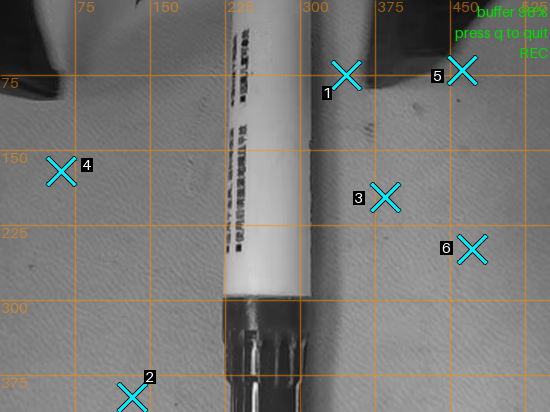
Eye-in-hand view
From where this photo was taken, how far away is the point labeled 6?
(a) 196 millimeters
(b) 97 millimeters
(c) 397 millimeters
(b)

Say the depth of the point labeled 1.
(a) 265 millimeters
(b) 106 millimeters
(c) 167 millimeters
(b)

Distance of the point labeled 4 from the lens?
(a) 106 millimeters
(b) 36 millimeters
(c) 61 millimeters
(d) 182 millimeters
(a)

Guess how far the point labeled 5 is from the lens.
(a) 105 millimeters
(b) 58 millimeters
(a)

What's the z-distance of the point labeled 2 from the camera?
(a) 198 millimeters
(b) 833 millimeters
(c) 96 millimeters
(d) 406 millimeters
(c)

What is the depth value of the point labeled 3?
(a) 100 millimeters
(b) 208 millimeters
(a)

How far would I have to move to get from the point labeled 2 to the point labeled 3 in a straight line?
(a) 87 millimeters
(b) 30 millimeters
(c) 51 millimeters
(c)

